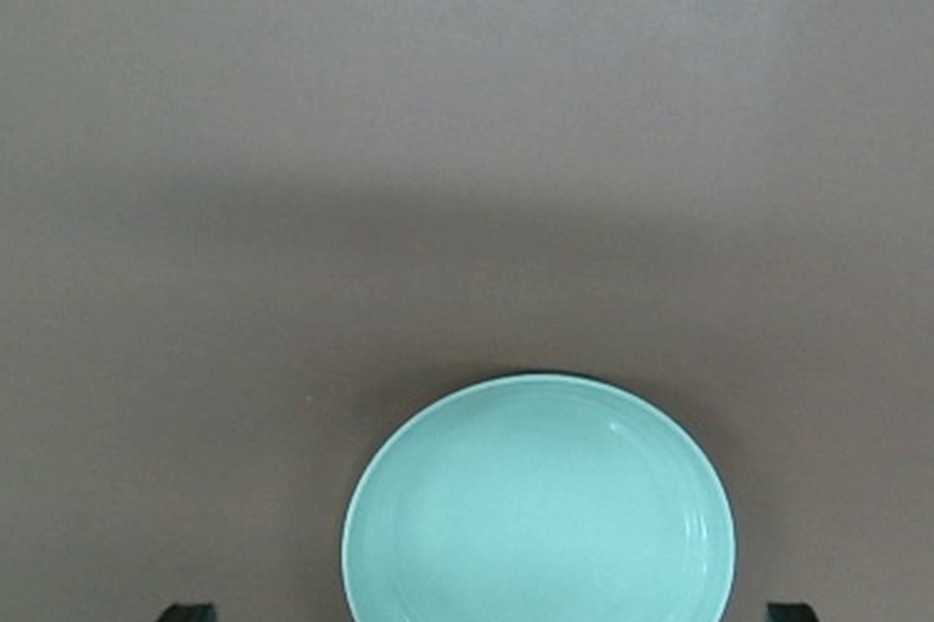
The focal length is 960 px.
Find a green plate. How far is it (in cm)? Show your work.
Position in the image: (536, 541)
Edge pixels: (343, 552), (734, 552)
Apparent span = 734 − 343 = 391 px
Physical span ≈ 19.7 cm
Distance = focal length × physical span / apparent span = 960 × 19.7 / 391 = 48.4 cm
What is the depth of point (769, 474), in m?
0.505
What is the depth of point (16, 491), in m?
0.491
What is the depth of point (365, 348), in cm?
48.2
